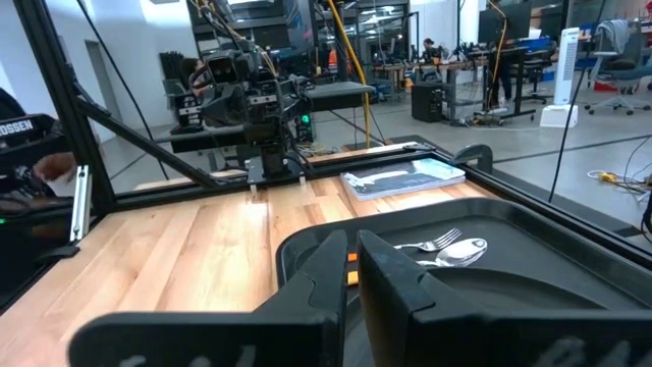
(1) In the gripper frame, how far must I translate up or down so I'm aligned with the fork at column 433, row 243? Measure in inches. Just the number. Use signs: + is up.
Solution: -6.7
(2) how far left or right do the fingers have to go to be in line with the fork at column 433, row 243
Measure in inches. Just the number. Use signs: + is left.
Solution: -5.3
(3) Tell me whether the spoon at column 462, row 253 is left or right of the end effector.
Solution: right
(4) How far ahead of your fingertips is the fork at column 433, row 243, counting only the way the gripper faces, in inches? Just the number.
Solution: 11.4
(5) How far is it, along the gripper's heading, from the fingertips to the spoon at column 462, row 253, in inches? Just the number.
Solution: 10.2
